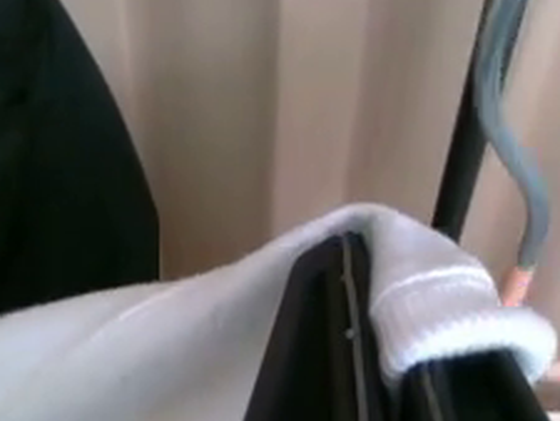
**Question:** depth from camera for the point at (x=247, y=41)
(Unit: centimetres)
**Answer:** 69 cm

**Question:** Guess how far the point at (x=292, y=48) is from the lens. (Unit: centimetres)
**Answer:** 70 cm

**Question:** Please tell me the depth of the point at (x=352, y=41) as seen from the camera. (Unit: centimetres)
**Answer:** 71 cm

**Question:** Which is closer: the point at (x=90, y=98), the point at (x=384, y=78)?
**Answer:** the point at (x=90, y=98)

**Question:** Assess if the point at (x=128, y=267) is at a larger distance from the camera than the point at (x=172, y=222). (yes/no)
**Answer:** no

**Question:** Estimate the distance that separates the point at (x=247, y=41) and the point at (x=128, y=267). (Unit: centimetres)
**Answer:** 23 cm

